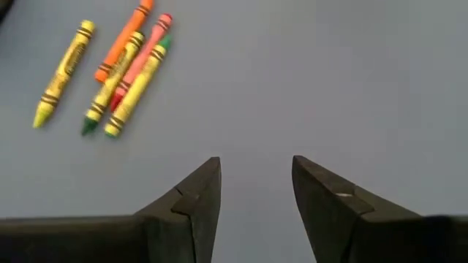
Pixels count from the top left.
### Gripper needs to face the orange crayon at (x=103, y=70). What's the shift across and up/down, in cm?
Just 10.9cm left and 3.5cm up.

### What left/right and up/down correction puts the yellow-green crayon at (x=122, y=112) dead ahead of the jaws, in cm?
I'd say 9.0cm left and 0.7cm up.

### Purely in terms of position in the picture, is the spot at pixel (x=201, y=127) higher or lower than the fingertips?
In the picture, the spot at pixel (x=201, y=127) appears higher than the fingertips.

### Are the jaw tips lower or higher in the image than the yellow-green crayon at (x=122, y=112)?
In the image, the jaw tips appear lower than the yellow-green crayon at (x=122, y=112).

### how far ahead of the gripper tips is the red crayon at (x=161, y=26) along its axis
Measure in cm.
12.0cm along the approach axis.

